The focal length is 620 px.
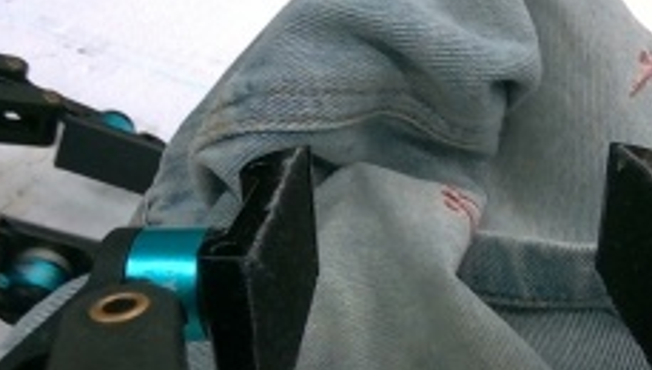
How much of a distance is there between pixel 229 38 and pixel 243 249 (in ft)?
0.97

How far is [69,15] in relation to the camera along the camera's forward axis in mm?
403

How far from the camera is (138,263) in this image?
8.5cm

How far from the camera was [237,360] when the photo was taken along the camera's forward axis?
0.08 metres

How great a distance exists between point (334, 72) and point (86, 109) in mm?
114

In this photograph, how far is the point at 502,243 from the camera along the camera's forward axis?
0.18 meters

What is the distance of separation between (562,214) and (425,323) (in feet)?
0.20

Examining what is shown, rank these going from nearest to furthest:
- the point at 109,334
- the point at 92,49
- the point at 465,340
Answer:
the point at 109,334 < the point at 465,340 < the point at 92,49

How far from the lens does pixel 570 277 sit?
0.17 meters

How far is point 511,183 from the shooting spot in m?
0.20

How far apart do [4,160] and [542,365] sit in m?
0.26

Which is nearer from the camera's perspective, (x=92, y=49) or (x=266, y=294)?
(x=266, y=294)

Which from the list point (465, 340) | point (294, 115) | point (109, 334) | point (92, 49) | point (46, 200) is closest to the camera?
point (109, 334)

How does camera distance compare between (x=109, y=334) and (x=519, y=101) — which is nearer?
(x=109, y=334)

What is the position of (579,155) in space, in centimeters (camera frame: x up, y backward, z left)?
(1.0, -18.7, -8.0)

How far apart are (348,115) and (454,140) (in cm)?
3.4

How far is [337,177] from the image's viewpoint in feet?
0.64

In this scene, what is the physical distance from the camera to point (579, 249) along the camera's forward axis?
17.3cm

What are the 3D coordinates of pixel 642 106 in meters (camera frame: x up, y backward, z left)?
(0.026, -0.190, -0.102)

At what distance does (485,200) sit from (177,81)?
0.20 metres

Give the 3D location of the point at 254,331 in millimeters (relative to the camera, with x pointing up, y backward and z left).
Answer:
(-19, -79, 9)

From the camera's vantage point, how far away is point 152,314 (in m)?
0.07

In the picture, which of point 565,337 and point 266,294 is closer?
point 266,294
